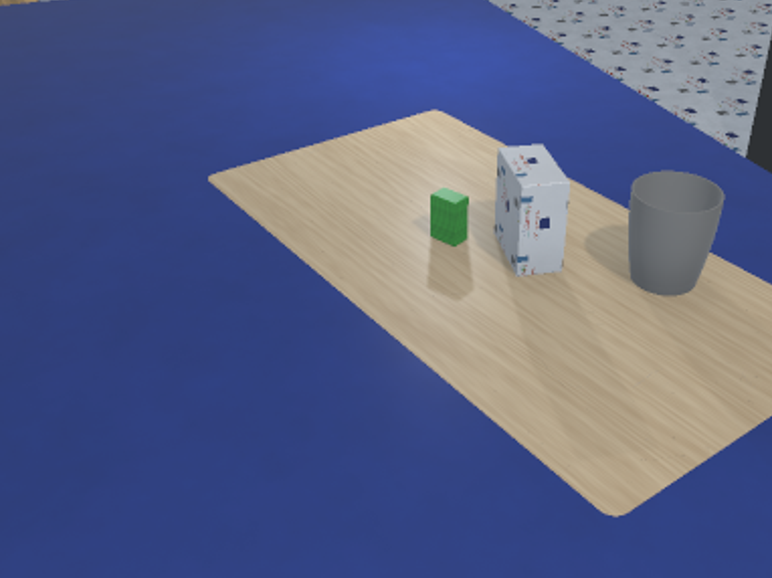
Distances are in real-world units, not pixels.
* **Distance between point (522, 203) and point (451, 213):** 95 millimeters
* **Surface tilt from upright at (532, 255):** 0°
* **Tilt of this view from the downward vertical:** 56°
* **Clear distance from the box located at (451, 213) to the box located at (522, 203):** 30 millimeters
